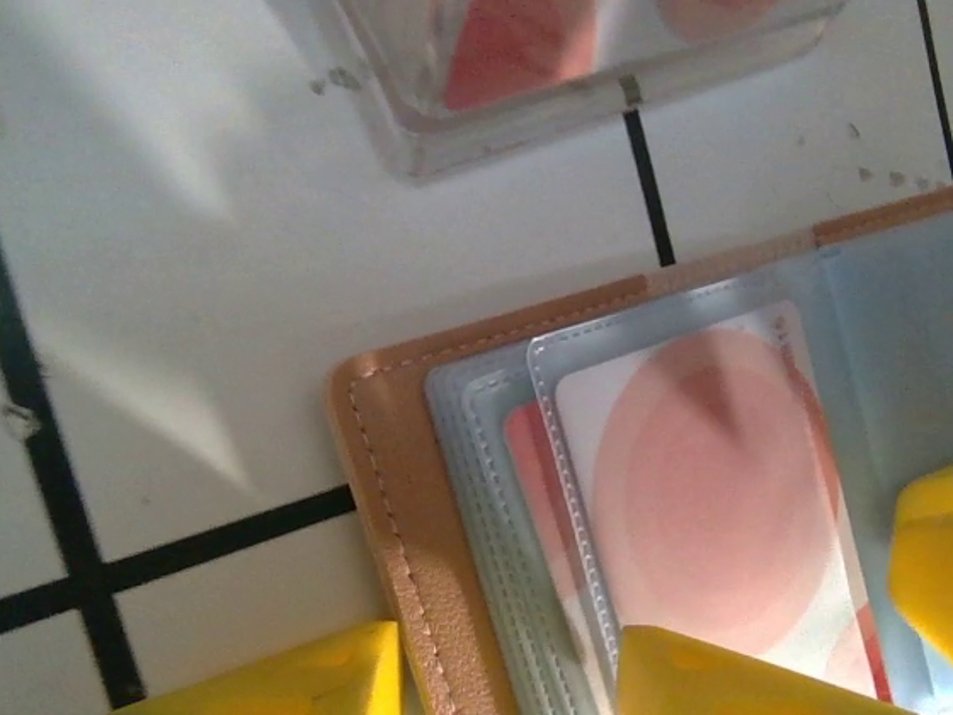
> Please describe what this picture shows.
The picture shows a brown card holder with clear sleeves containing pink, red and white cards, lying on a white surface with black lines near a transparent case, with yellow gripper parts at the edges of the view.
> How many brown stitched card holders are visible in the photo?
There is one brown stitched card holder visible.
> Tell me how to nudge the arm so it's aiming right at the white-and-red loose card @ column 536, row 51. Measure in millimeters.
About 4 mm right and 76 mm up.
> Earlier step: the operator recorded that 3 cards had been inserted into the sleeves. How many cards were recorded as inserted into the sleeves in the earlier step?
3 cards
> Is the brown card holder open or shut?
The brown card holder is open.
